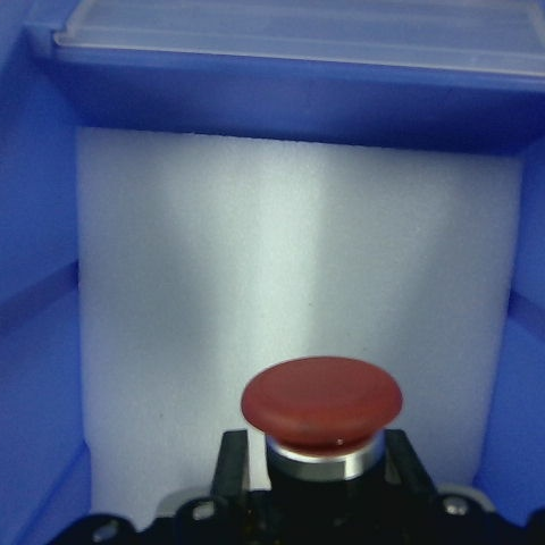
The physical width of the red button at <326, 402> comes out to 40 mm.
The red button at <326, 402> lies at roughly 129 mm from the camera.
